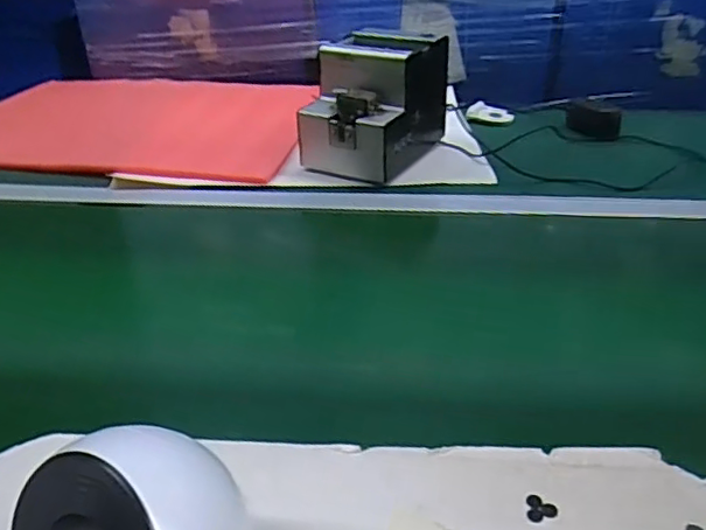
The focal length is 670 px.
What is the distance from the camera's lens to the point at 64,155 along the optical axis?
95.6 centimetres

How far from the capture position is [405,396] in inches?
62.03

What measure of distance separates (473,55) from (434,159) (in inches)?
14.16

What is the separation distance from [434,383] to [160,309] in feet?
2.106

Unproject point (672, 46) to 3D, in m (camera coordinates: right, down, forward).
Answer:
(0.537, -0.367, 1.120)

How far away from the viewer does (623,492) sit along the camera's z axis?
16.22 inches

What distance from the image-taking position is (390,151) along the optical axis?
81.0 cm

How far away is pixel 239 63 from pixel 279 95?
3.65 inches

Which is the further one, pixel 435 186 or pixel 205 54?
pixel 205 54

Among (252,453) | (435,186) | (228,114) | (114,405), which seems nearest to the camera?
(252,453)

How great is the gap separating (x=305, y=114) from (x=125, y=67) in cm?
54.3

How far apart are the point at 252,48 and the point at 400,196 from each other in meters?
0.530

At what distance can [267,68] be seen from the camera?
1.195 metres

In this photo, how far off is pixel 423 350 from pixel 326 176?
2.610 feet

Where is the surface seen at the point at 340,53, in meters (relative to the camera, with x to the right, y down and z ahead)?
(-0.016, -0.260, 0.817)

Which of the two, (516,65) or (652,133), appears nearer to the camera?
(652,133)

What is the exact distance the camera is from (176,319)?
143.7 centimetres

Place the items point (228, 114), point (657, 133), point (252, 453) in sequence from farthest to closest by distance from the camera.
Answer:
point (228, 114), point (657, 133), point (252, 453)

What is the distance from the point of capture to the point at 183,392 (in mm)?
1473

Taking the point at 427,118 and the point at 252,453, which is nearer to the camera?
the point at 252,453

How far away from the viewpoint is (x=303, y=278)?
150.2cm

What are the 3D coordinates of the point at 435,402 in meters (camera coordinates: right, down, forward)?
(0.195, 0.323, 1.569)

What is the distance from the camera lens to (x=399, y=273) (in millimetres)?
1515
